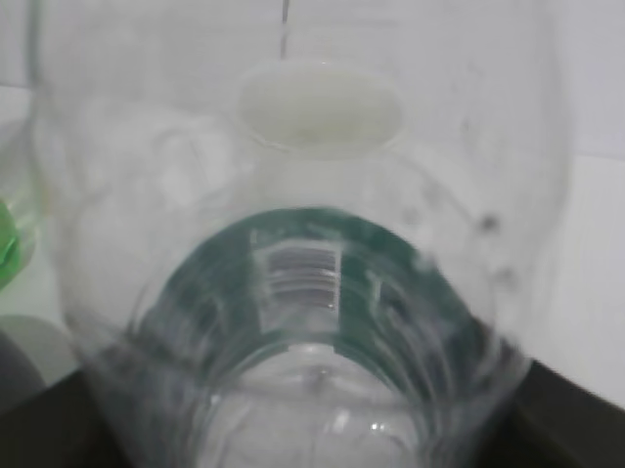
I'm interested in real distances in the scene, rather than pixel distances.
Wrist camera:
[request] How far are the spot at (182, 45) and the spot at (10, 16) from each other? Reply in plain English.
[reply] About 4.6 inches apart.
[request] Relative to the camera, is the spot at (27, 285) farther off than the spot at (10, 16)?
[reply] No.
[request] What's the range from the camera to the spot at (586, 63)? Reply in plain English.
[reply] I'd say 11.7 inches.
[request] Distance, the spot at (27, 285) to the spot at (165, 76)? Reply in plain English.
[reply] About 6.5 inches.
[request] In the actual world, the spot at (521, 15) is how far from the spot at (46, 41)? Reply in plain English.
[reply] Approximately 12.0 inches.
